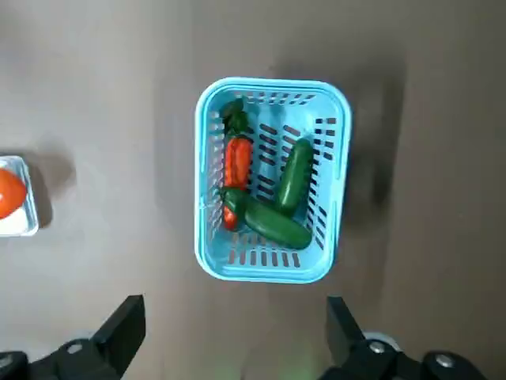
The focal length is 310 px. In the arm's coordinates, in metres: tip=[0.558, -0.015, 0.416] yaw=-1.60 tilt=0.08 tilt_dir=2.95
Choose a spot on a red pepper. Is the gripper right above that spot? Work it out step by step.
Red pepper: pixel (238, 153)
Where the gripper would land: (253, 176)
Gap right in the image ≈ -0.023 m
Gap up in the image ≈ 0.045 m
Image right, in the arm's axes = (cos(yaw), sin(yaw)) = (cos(-1.60), sin(-1.60)) = (-0.029, -1.000)
Image up, in the arm's axes = (-sin(yaw), cos(yaw)) = (1.000, -0.029)
Move = gap right × image right + gap up × image up = -0.023 × (-0.029, -1.000) + 0.045 × (1.000, -0.029) = (0.046, 0.022) m
Target = tip + move = (0.558, -0.015) + (0.046, 0.022) = (0.604, 0.007) m
Length of the move = √(0.046² + 0.022²) = 0.051 m
Lined up (within 0.02 m)? 0.051 ≥ 0.02, so no
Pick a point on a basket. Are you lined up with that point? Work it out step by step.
Basket: pixel (287, 111)
Where the gripper would land: (253, 176)
Gap right in the image ≈ 0.061 m
Gap up in the image ≈ 0.116 m
Image right, in the arm's axes = (cos(yaw), sin(yaw)) = (cos(-1.60), sin(-1.60)) = (-0.029, -1.000)
Image up, in the arm's axes = (-sin(yaw), cos(yaw)) = (1.000, -0.029)
Move = gap right × image right + gap up × image up = 0.061 × (-0.029, -1.000) + 0.116 × (1.000, -0.029) = (0.114, -0.064) m
Target = tip + move = (0.558, -0.015) + (0.114, -0.064) = (0.672, -0.079) m
Length of the move = √(0.114² + (-0.064)²) = 0.131 m
Lined up (within 0.02 m)? 0.131 ≥ 0.02, so no
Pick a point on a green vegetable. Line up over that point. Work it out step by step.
Green vegetable: pixel (277, 227)
Where the gripper would land: (253, 176)
Gap right in the image ≈ 0.040 m
Gap up in the image ≈ -0.072 m
Image right, in the arm's axes = (cos(yaw), sin(yaw)) = (cos(-1.60), sin(-1.60)) = (-0.029, -1.000)
Image up, in the arm's axes = (-sin(yaw), cos(yaw)) = (1.000, -0.029)
Move = gap right × image right + gap up × image up = 0.040 × (-0.029, -1.000) + (-0.072) × (1.000, -0.029) = (-0.073, -0.038) m
Target = tip + move = (0.558, -0.015) + (-0.073, -0.038) = (0.485, -0.053) m
Length of the move = √((-0.073)² + (-0.038)²) = 0.082 m
Lined up before moving (within 0.02 m)? 0.082 ≥ 0.02, so no
